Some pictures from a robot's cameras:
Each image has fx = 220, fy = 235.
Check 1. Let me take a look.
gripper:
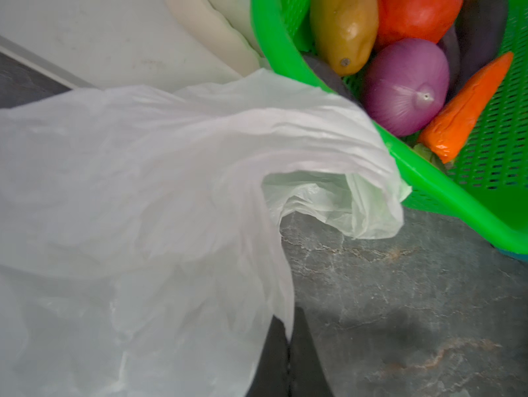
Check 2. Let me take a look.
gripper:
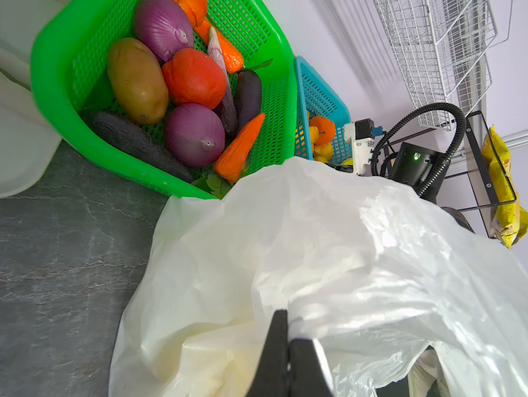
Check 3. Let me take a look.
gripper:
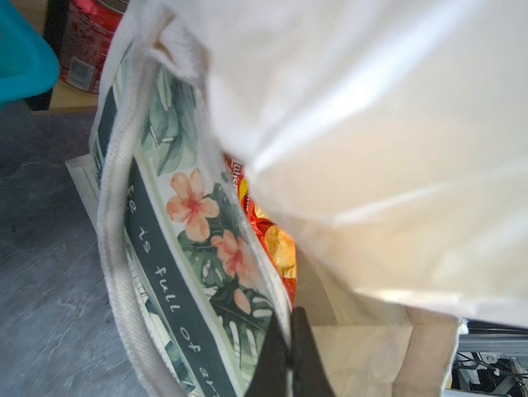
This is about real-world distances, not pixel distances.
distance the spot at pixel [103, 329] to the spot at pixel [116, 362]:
1.3 inches.
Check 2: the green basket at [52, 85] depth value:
6.1 inches.
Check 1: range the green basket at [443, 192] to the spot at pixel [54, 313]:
9.3 inches.
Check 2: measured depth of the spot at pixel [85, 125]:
6.5 inches.
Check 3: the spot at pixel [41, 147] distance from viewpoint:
10.0 inches.
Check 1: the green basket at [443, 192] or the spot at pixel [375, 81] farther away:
The spot at pixel [375, 81].
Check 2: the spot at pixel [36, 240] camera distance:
8.2 inches.
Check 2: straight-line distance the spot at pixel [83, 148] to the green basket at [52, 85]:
1.6 inches.
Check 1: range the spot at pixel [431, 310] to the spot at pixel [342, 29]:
10.6 inches.
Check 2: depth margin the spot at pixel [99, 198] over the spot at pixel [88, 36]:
2.4 inches.
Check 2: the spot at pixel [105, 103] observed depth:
10.2 inches.
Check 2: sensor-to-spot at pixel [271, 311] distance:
3.7 inches.
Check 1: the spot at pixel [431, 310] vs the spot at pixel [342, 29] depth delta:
2.5 inches.
